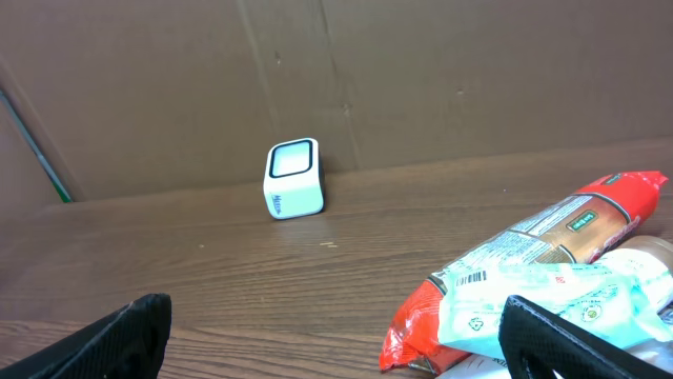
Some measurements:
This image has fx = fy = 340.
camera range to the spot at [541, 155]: 53 centimetres
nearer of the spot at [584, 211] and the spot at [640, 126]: the spot at [584, 211]
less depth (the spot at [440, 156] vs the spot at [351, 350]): the spot at [351, 350]
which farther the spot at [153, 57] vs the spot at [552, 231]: the spot at [153, 57]
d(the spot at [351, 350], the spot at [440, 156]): 41 centimetres
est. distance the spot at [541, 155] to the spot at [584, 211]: 27 centimetres
